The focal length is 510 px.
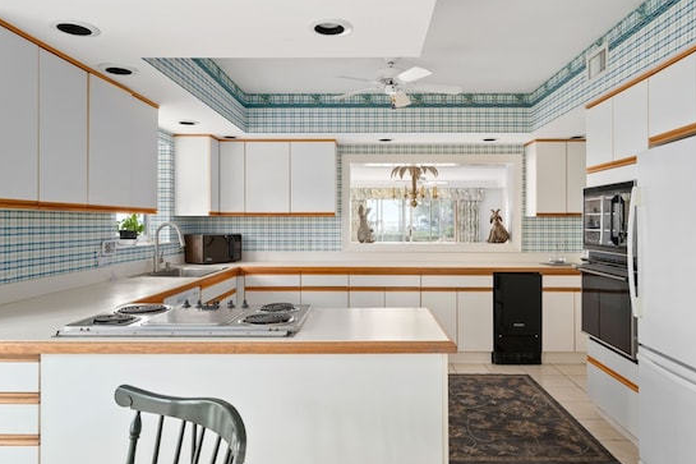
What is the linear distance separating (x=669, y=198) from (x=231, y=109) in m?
3.25

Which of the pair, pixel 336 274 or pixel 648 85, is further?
pixel 336 274

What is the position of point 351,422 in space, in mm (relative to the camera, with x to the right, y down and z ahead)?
(15, 695, 1843)

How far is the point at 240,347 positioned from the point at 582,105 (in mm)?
3028

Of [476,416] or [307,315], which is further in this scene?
[476,416]

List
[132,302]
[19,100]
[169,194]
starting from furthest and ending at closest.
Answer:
[169,194], [132,302], [19,100]

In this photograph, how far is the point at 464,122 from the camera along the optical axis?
470 cm

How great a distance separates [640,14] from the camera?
278cm

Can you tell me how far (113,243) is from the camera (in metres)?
3.57

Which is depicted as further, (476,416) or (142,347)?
(476,416)

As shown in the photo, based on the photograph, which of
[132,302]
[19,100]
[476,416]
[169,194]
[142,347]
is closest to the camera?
[142,347]

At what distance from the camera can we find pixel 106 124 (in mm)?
2855

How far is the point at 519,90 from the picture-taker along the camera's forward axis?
4579 millimetres

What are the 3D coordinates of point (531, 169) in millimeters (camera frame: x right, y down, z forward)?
(1842, -625, 5056)

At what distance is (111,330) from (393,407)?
107 centimetres

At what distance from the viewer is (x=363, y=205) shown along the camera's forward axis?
18.3ft

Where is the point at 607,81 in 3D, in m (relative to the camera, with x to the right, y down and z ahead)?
(1.64, -0.95, 3.18)

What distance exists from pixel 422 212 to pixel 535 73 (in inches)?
156

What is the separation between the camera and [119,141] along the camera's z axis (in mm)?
2985

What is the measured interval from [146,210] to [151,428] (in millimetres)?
1825

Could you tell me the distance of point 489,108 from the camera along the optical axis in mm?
4698

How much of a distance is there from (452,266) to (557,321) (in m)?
1.09

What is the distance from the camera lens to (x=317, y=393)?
1837mm
